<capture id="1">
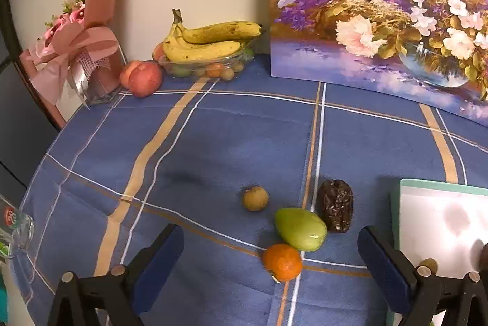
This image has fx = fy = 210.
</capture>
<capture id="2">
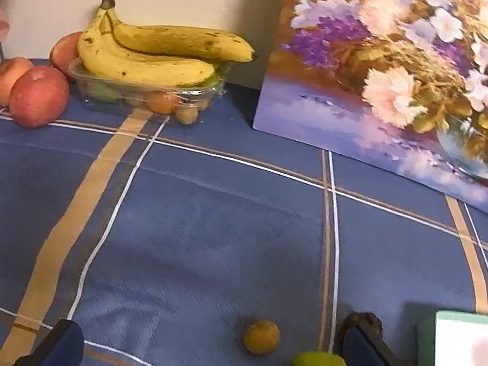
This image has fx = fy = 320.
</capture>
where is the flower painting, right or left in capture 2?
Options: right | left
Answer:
right
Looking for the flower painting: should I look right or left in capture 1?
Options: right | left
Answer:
right
